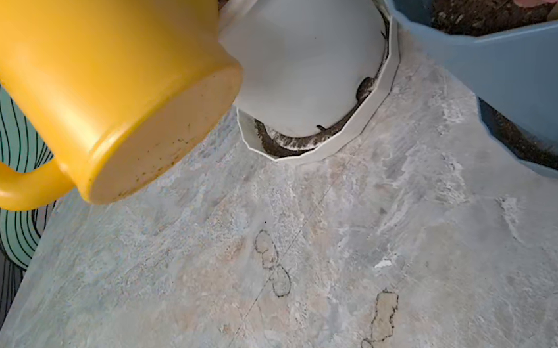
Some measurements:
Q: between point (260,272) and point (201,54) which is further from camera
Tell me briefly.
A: Point (260,272), by depth.
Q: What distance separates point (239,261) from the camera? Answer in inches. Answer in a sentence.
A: The camera is 14.2 inches from point (239,261).
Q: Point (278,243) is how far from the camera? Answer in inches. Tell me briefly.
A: Looks like 13.4 inches.
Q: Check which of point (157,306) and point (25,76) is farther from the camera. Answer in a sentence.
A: It's point (157,306).
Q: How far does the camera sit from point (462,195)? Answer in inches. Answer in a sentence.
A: Its depth is about 10.2 inches.
